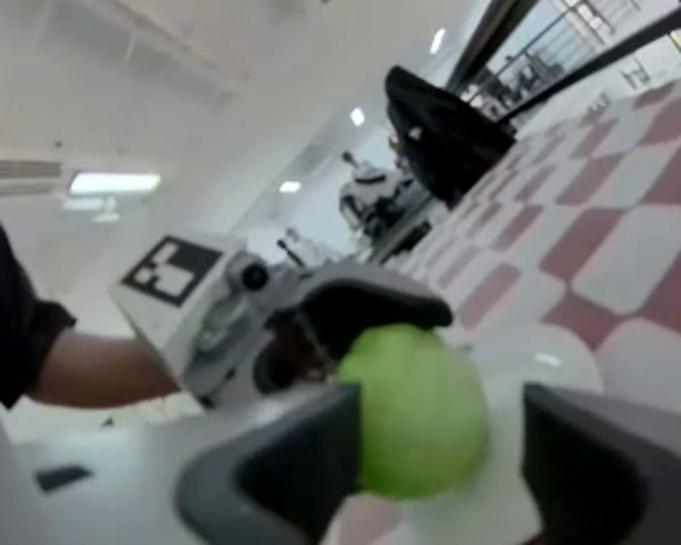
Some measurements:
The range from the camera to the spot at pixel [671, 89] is 0.21 metres.
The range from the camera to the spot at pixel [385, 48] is 3.99 metres.
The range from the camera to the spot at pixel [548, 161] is 0.43 metres.
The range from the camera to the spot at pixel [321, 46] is 4.04 metres.
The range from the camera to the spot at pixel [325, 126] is 4.54 metres.
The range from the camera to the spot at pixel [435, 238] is 0.70 metres.
